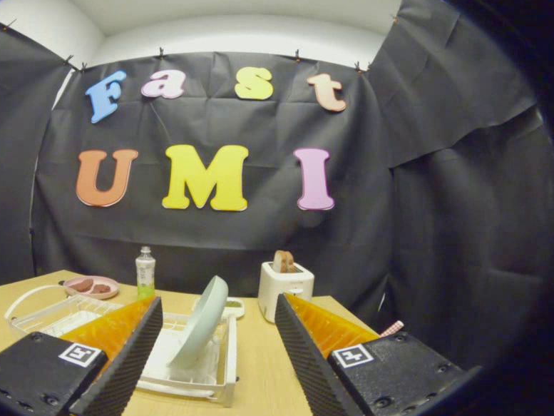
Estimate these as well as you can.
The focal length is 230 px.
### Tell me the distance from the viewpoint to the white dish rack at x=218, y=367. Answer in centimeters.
Around 30 cm

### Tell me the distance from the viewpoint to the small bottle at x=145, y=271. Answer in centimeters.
Around 54 cm

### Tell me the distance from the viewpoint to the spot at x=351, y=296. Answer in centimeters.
Around 91 cm

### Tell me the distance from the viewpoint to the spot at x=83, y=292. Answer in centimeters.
Around 47 cm

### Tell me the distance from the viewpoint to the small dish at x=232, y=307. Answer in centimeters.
Around 62 cm

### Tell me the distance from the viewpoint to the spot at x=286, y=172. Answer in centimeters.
Around 90 cm

